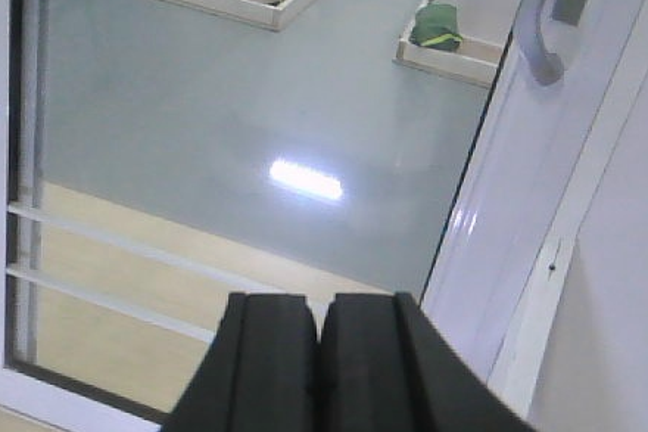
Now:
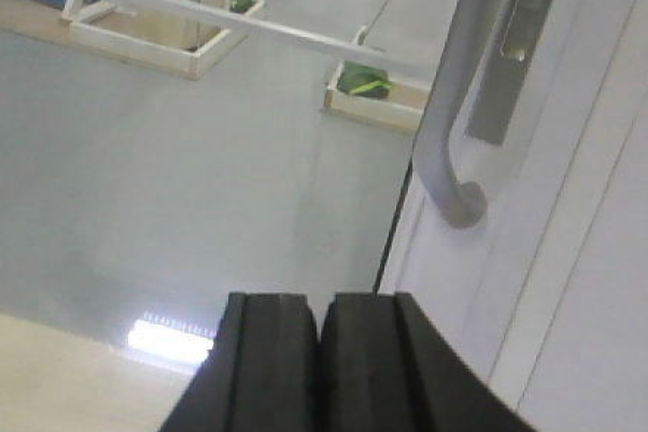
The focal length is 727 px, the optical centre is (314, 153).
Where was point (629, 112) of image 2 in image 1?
out of view
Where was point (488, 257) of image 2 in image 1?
[562, 111]
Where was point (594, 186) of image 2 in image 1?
[643, 57]
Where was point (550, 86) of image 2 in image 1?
out of view
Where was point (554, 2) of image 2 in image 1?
out of view
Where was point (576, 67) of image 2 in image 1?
out of view
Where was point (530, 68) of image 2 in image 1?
out of view
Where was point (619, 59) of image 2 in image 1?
out of view
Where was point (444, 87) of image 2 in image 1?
out of view
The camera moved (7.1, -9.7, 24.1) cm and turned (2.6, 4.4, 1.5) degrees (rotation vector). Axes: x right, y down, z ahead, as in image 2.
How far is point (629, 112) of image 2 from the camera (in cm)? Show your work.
Match in image 1: out of view, so can't triangulate
Depth by eye ≈ 52.4 cm
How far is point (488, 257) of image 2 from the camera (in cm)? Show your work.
Match in image 1: (562, 111)
Lens distortion: small
With the camera's turn undone = (562, 111) rotated by (-2.6, -4.4, -1.5) degrees = (500, 139)
Disparity in y = 139 − 257 = -118 px
Pixels from centre = 139 − 153 = -14 px
Depth = (focal length × move down − pixels from centre × move ahead) ÷ disparity = (727 × (-9.7) − (-14) × 24.1) ÷ (-118) = (-7051.9 − (-337.4)) ÷ (-118) = -6714.5 ÷ (-118) = 56.9 cm
